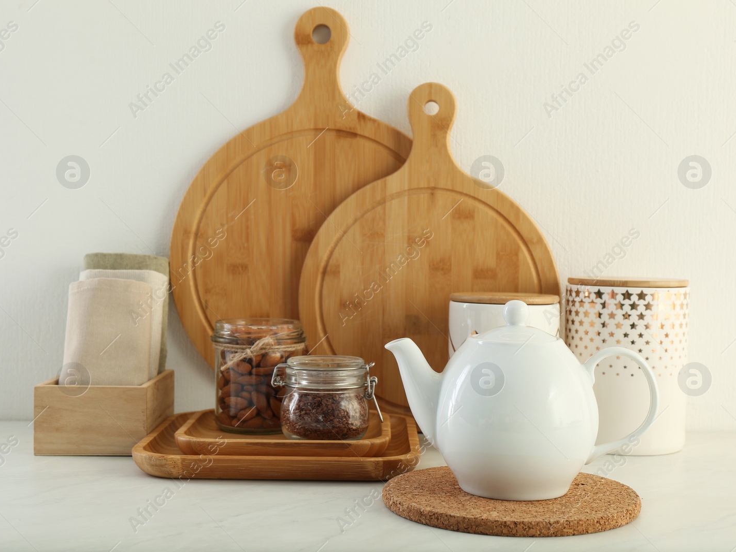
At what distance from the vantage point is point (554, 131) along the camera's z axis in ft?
3.34

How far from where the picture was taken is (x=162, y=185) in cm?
106

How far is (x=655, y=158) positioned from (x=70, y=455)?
0.94 m

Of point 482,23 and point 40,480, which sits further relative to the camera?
point 482,23

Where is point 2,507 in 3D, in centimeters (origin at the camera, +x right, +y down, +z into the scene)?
(-37, 23, 68)

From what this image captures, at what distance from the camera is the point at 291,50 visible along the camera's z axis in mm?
1037

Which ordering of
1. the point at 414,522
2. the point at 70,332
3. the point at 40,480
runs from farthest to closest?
the point at 70,332 > the point at 40,480 > the point at 414,522

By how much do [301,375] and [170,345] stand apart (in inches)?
14.0

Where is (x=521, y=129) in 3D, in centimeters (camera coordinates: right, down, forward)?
(24, -23, 102)

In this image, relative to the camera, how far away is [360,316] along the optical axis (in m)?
1.01

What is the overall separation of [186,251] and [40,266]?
25 centimetres

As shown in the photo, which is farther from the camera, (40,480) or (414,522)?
(40,480)

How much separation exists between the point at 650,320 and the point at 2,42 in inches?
42.0

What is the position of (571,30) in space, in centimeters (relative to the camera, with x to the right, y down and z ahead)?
(31, -38, 101)

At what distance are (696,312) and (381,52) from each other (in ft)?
2.09

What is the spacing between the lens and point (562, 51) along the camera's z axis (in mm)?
1011

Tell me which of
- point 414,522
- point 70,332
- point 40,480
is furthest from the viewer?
point 70,332

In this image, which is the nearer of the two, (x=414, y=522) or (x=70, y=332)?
(x=414, y=522)

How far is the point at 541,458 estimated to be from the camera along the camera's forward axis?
0.63 m

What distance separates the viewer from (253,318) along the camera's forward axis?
996 millimetres

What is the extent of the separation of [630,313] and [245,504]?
1.78 feet

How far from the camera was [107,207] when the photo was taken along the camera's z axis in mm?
1059

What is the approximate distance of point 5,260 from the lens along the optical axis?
1.07 metres
